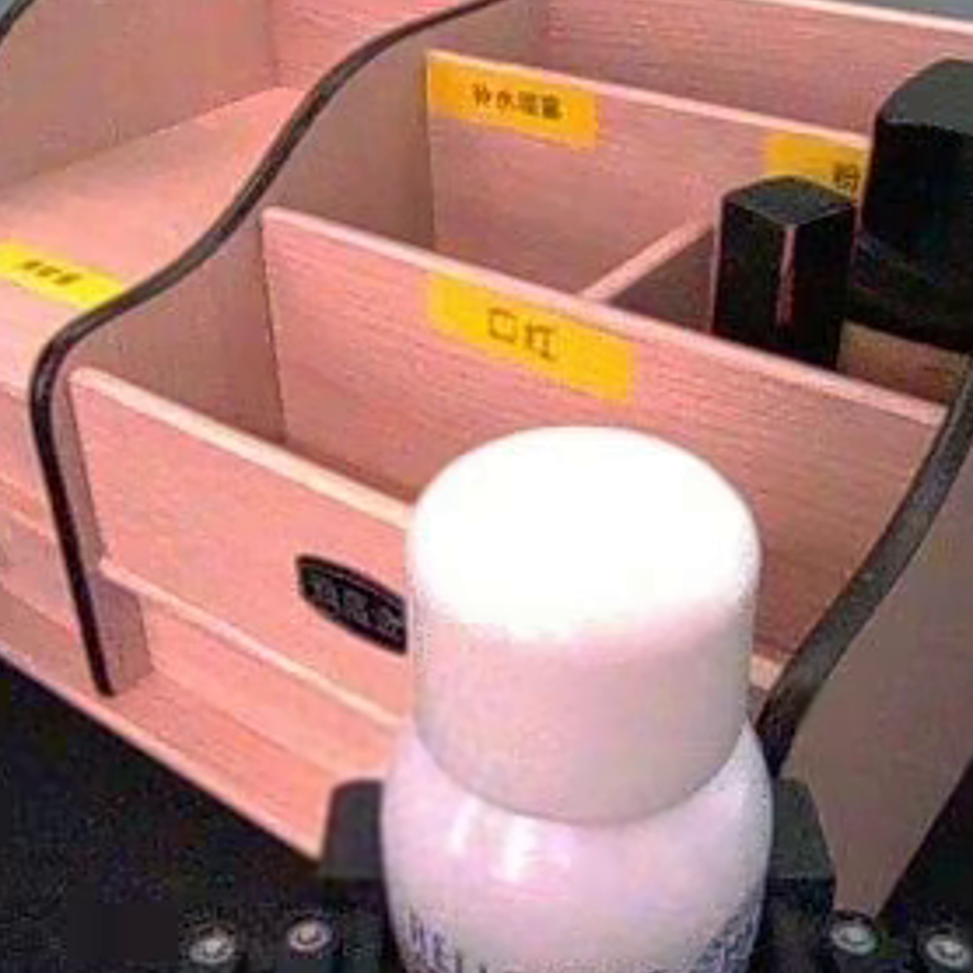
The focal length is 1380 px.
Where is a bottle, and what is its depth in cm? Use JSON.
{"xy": [579, 785], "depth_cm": 12.2}
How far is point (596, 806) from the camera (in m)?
0.123
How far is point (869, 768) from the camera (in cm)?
22.4
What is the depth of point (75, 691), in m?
0.321
